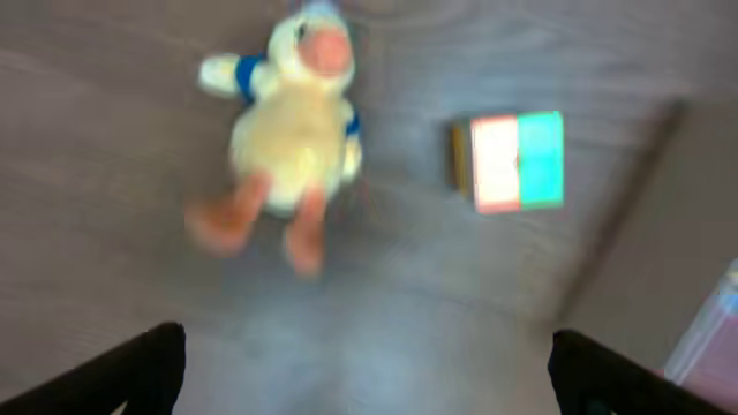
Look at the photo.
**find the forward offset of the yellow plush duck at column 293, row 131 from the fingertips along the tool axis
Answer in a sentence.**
In the pointing direction, the distance still to close between the jaws and the yellow plush duck at column 293, row 131 is 5.1 inches.

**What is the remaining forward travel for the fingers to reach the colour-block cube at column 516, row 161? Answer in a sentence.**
Looking down the gripper's axis, the fingertips are behind the colour-block cube at column 516, row 161 by 5.3 inches.

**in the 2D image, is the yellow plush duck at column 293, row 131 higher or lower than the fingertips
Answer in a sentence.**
In the 2D image, the yellow plush duck at column 293, row 131 appears higher than the fingertips.

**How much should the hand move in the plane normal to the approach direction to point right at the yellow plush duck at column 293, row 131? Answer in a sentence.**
Aligning the claw with the yellow plush duck at column 293, row 131 in the gripper's frame takes 1.6 inches to the left and 0.8 inches up.

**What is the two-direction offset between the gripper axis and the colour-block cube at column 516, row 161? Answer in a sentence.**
To point right at the colour-block cube at column 516, row 161, I need to shift 3.3 inches to the right and 0.1 inches up.

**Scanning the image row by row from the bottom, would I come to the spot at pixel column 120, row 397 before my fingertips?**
Yes.

